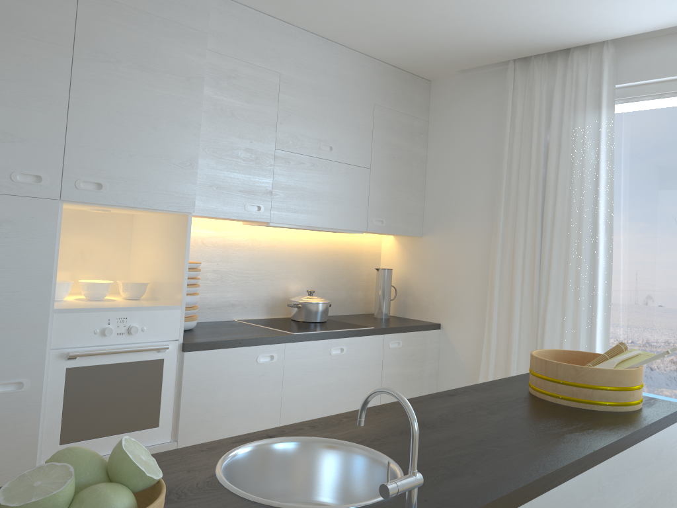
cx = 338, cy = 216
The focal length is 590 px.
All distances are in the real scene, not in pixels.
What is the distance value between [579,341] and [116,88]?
8.94 ft

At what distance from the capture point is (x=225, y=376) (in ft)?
9.32

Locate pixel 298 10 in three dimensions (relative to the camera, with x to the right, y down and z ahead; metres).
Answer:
(-0.22, -1.12, 3.18)

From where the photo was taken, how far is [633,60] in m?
3.31

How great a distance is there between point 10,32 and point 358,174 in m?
2.14

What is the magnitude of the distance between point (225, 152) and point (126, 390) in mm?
1260

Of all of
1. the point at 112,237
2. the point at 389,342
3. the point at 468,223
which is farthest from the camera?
the point at 468,223

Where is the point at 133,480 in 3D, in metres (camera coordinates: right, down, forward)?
(-0.27, 0.35, 0.77)

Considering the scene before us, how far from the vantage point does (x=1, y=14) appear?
7.06 ft

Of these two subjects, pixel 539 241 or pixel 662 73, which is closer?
pixel 662 73

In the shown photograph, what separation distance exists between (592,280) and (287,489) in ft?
8.17

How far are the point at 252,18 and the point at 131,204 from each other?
1304 millimetres

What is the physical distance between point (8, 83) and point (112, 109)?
396 millimetres

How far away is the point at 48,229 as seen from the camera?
7.45ft

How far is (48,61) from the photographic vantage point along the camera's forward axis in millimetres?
2266

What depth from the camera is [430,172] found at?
14.0 ft

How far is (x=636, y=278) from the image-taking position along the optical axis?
10.8ft

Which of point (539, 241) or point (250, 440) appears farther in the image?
point (539, 241)

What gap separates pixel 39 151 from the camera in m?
2.25

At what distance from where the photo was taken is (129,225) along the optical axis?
3.10 m

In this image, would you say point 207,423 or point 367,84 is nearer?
point 207,423

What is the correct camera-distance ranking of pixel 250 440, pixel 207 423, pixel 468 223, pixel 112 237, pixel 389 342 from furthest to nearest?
pixel 468 223 > pixel 389 342 > pixel 112 237 > pixel 207 423 > pixel 250 440

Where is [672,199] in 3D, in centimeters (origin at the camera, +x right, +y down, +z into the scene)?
(182, -10, 319)
